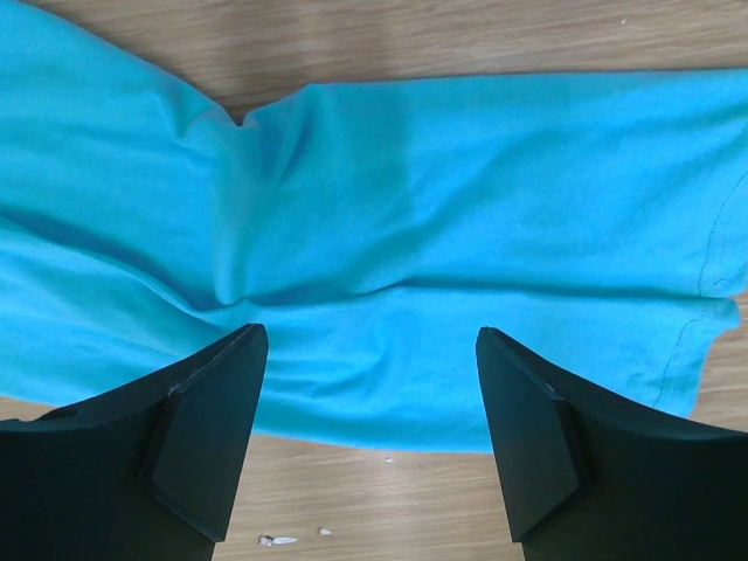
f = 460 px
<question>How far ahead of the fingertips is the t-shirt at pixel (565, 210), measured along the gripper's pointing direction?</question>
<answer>77 mm</answer>
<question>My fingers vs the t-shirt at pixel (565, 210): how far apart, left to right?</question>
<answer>right: 89 mm</answer>
